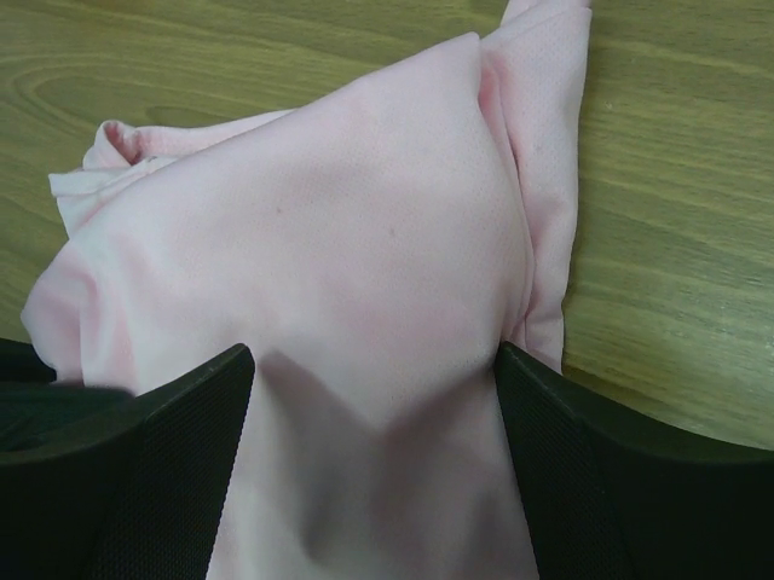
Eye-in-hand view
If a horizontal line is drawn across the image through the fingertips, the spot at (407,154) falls above it.
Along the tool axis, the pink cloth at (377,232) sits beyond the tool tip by 2.8 cm.
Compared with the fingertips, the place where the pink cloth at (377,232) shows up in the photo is higher.
